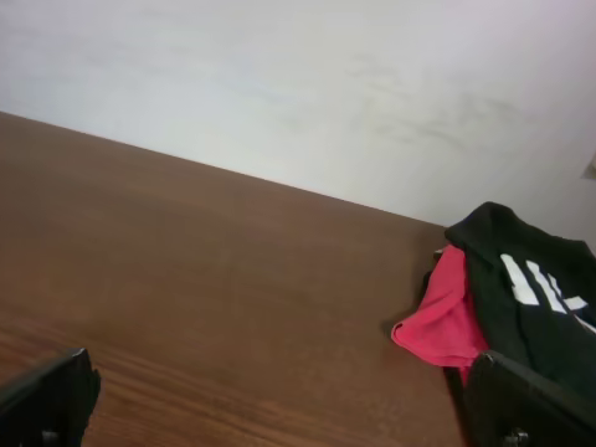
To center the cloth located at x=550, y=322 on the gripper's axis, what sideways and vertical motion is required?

Right 24 centimeters / down 16 centimeters.

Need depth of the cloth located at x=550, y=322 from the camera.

About 36 centimeters.

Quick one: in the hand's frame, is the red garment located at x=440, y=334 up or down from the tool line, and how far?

Down 18 centimeters.

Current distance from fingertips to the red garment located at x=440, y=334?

About 32 centimeters.

